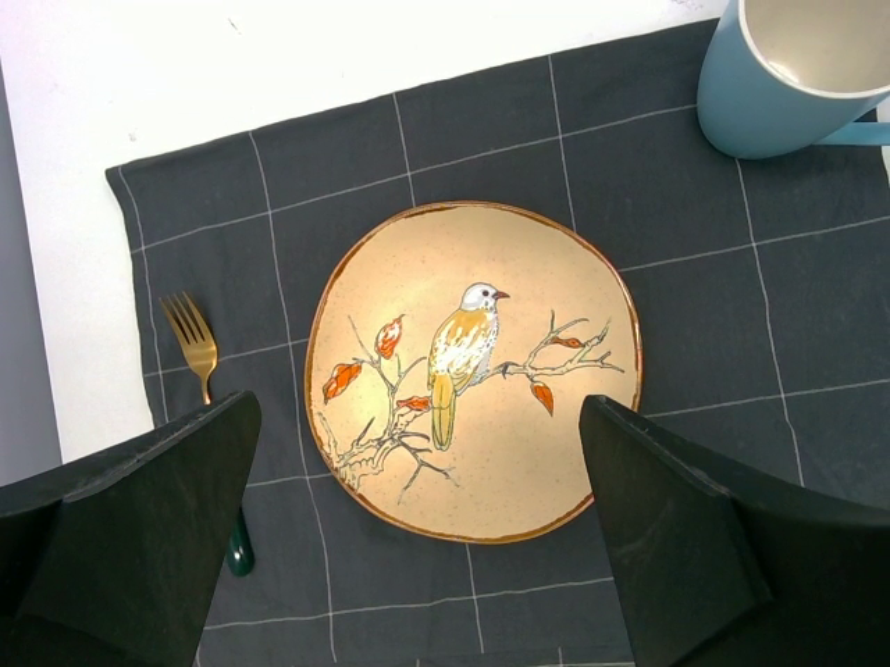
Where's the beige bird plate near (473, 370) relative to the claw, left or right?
right
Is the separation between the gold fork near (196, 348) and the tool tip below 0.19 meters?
no
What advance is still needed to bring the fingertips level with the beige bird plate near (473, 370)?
114 millimeters
